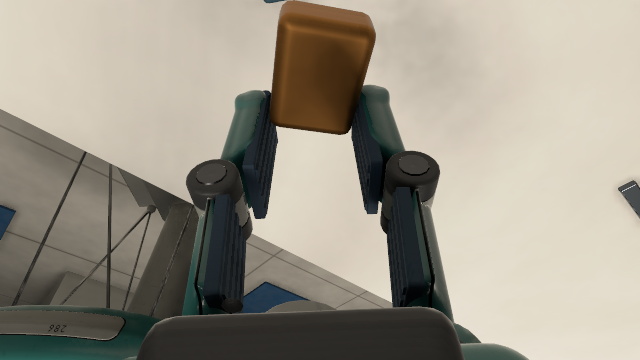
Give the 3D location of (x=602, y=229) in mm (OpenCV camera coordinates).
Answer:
(368, 65, 476)

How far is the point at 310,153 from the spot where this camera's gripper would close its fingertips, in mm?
238

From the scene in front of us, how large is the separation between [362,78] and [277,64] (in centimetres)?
2.7

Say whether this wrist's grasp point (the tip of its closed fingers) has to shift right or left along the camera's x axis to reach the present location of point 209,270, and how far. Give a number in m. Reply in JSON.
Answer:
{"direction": "left", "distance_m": 0.022}

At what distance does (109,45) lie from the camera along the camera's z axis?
0.291 m

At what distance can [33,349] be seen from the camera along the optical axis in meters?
0.480

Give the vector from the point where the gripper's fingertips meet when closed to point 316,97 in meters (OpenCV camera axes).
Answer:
(0.001, -0.011, -0.015)

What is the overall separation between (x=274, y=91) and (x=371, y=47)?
0.111ft

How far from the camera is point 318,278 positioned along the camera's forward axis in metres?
1.929

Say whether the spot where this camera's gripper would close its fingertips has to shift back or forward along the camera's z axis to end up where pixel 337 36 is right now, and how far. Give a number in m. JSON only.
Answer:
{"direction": "back", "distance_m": 0.028}

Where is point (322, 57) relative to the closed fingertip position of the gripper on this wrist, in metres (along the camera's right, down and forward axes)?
(0.003, -0.021, -0.024)

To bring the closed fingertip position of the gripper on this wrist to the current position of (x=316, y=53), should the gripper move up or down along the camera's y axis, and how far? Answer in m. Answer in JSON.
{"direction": "up", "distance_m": 0.022}

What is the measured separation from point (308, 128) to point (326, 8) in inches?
1.54

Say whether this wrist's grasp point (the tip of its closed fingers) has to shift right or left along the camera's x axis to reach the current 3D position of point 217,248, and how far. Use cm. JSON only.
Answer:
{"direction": "left", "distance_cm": 2.2}

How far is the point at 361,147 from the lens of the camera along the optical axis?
123 millimetres

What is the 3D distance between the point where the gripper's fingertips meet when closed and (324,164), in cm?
24.9

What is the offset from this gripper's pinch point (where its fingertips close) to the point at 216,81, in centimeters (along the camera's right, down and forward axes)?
(-8.7, -6.9, 18.0)

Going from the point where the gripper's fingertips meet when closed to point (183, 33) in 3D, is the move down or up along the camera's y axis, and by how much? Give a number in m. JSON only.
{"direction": "up", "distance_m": 0.099}

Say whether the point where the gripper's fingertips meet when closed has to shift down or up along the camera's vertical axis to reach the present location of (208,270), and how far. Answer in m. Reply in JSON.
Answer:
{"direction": "down", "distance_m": 0.036}

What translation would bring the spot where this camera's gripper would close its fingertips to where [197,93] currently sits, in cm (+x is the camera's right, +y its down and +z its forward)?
(-10.6, -6.0, 18.7)
